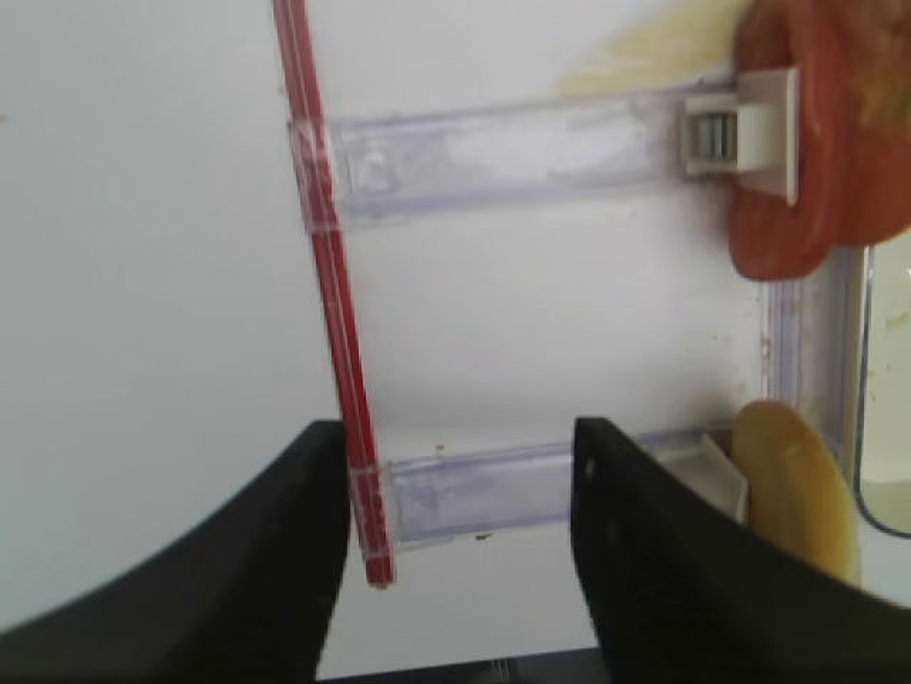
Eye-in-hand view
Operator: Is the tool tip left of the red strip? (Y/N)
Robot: N
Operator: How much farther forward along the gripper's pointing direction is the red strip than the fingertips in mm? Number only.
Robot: 142
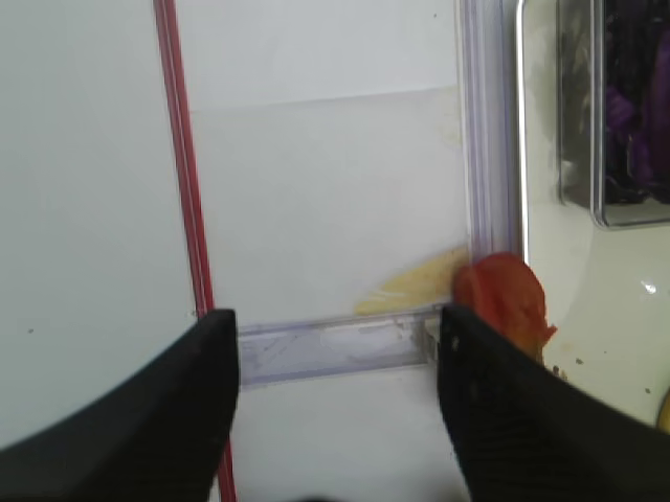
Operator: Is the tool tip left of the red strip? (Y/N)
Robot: N
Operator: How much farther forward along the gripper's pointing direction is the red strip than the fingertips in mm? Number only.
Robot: 175
